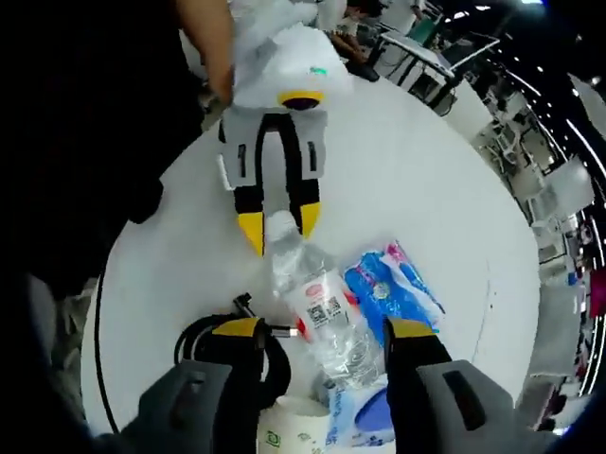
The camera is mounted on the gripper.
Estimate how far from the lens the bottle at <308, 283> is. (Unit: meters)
0.153 m.
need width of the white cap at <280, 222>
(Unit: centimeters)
2.9 cm.
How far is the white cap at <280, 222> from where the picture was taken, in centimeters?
17.7 cm.
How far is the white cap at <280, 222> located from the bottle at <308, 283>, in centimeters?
6.0 cm.
